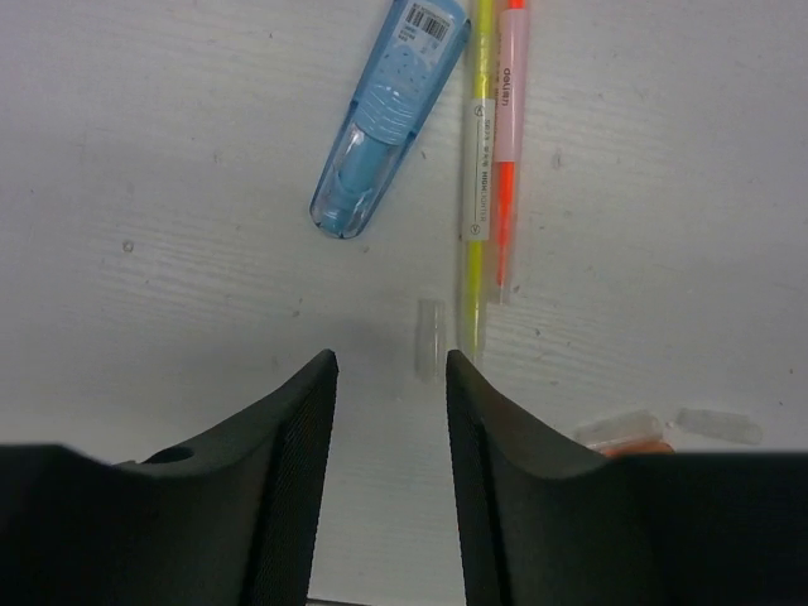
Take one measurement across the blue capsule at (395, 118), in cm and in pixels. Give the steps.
True size ≈ 2.5 cm
Endpoints: (351, 99), (421, 129)
Size in pixels = √((421 - 351)² + (129 - 99)²) = 76 px
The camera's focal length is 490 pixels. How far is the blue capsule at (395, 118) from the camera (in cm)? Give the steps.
Distance from the camera = focal length × true size / size in pixels = 490 × 2.5 / 76 = 16.1 cm
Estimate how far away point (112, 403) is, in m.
0.19
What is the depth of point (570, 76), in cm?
17.4
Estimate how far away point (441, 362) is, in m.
0.20
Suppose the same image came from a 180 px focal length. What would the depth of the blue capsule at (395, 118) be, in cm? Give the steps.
Distance from the camera = focal length × true size / size in pixels = 180 × 2.5 / 76 = 5.9 cm
